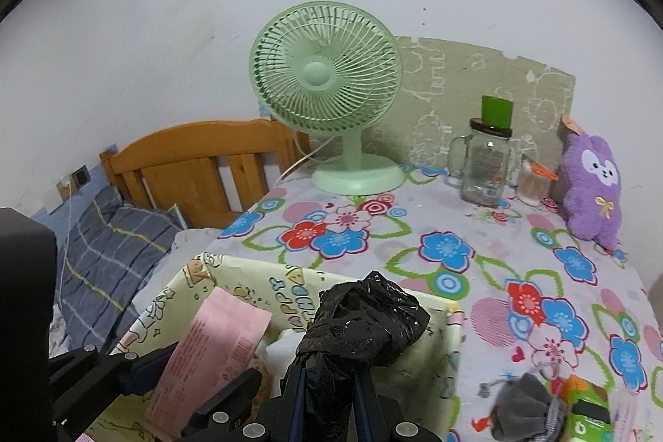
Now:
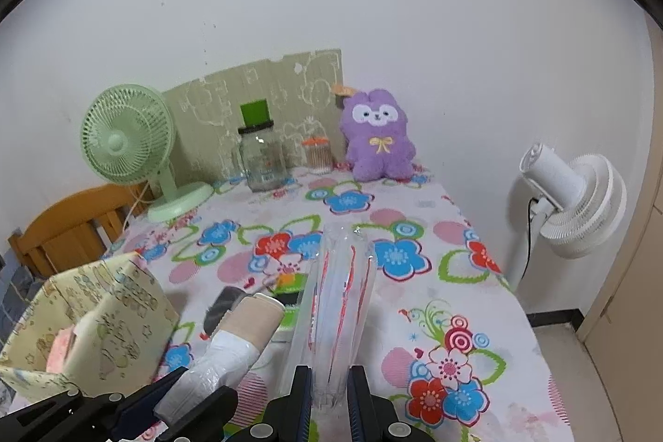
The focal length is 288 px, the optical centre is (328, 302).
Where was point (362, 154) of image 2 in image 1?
[586, 209]
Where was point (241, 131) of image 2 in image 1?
[474, 126]
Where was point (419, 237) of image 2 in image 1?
[637, 341]
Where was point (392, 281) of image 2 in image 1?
[628, 394]
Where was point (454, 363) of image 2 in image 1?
out of view
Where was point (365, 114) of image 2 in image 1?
[595, 165]
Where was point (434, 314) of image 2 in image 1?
[648, 438]
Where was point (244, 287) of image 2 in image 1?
[515, 361]
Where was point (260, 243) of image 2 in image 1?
[511, 291]
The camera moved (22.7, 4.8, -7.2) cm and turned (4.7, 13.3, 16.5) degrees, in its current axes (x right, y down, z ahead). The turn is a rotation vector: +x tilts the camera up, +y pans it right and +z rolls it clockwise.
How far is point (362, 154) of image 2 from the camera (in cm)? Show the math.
Match in image 1: (586, 209)
Lens distortion: too large to triangulate
Estimated depth ≈ 48.8 cm
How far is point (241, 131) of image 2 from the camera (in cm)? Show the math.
Match in image 1: (474, 126)
Lens distortion: too large to triangulate
Estimated depth ≈ 45.9 cm
